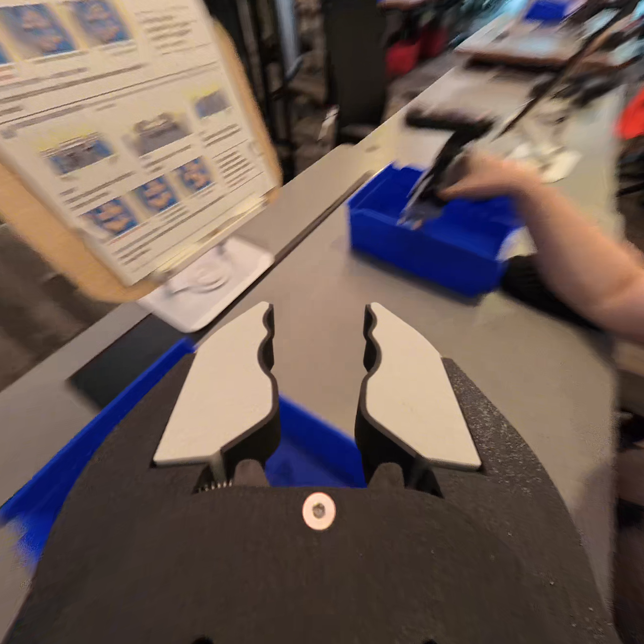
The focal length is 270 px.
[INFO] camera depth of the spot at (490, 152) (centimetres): 90.6
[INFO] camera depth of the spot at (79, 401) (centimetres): 39.1
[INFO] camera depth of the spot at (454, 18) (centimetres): 440.3
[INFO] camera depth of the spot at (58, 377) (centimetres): 41.4
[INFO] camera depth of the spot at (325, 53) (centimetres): 112.0
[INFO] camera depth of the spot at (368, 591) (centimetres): 4.1
